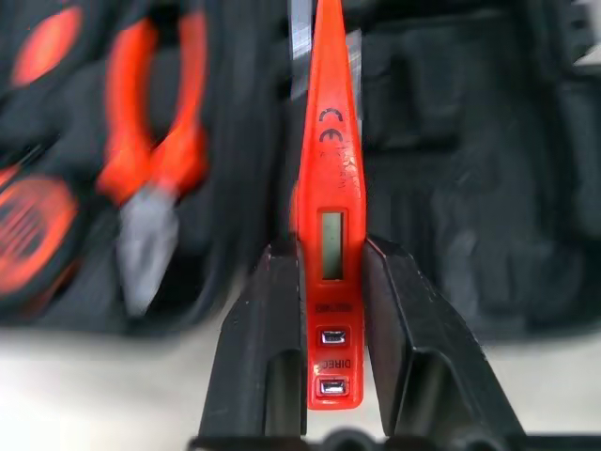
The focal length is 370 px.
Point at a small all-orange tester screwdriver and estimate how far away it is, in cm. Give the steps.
Pixel: (327, 225)
Edges: (294, 204), (365, 204)
Size in the image = 365 − 294 = 71 px
Actual size ≈ 1.7 cm
Depth = focal length × actual size ÷ size in the image = 370 × 1.7 ÷ 71 = 8.9 cm
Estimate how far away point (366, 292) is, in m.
0.087
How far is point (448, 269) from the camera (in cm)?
14.2
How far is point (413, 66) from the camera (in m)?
0.160
